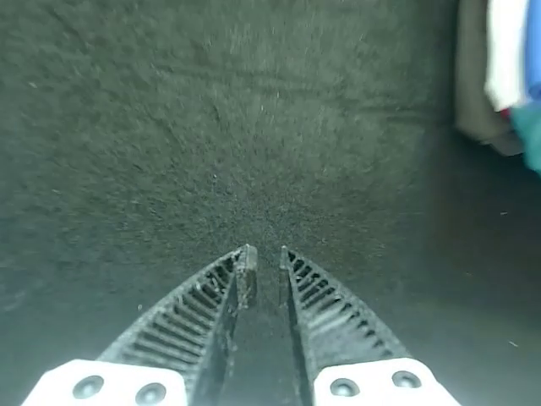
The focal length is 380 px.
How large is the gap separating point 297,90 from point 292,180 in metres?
0.051

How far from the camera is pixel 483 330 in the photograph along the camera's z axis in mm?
189

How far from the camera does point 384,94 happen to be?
0.699 feet

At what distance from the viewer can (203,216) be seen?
0.639 feet

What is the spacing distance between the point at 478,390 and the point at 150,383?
0.170 m

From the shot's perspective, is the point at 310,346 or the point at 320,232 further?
the point at 320,232

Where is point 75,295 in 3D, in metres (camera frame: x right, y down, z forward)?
(-0.098, 0.044, 0.184)

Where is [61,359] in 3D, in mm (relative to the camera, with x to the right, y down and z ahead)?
(-102, 73, 178)

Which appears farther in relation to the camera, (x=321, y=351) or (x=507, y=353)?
(x=507, y=353)

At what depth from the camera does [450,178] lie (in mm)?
205

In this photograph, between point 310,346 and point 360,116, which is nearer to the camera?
point 310,346

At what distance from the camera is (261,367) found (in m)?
0.180

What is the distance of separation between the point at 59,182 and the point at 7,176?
0.027 metres

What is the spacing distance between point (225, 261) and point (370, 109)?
132 mm

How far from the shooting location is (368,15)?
22.3 centimetres

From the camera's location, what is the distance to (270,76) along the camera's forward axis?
212mm

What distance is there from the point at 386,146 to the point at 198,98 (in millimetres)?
106

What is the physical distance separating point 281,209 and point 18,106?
0.489 ft

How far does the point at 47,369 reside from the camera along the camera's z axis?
6.96 inches

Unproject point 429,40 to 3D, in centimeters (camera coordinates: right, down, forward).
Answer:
(8.6, -9.4, 22.1)

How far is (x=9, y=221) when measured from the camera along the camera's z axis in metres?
0.190
